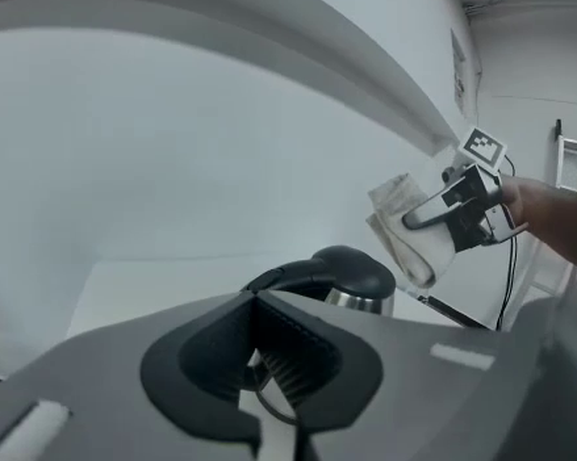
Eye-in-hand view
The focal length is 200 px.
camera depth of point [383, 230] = 11.2 inches
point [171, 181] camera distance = 15.7 inches
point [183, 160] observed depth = 15.5 inches
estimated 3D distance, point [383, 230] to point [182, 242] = 17.9 inches
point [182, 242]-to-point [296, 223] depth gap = 8.0 inches
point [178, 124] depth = 13.9 inches
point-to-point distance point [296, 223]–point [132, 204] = 19.3 inches
